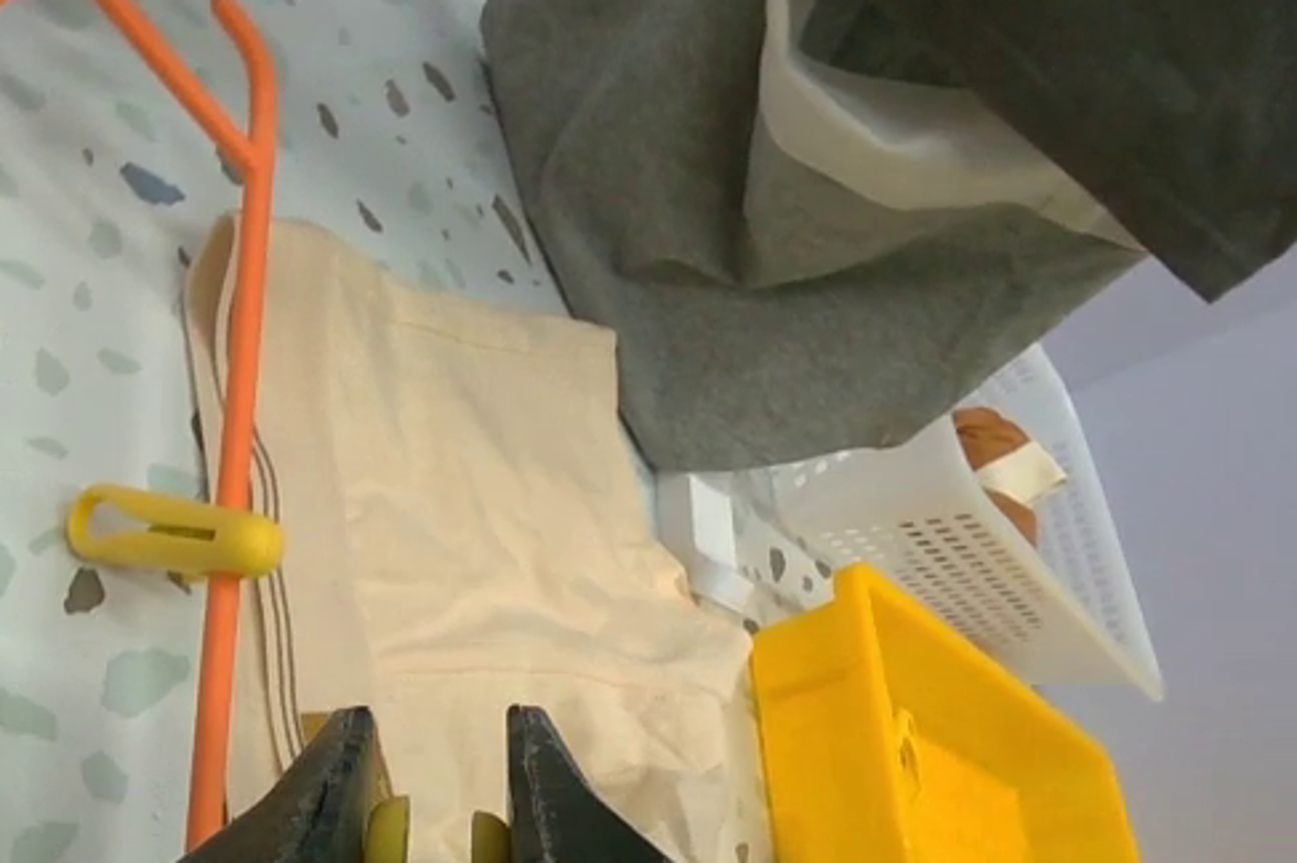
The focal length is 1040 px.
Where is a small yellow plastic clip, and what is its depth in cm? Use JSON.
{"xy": [195, 542], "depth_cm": 21.1}
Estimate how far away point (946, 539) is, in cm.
50.8
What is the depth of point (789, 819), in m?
0.425
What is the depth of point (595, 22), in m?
0.423
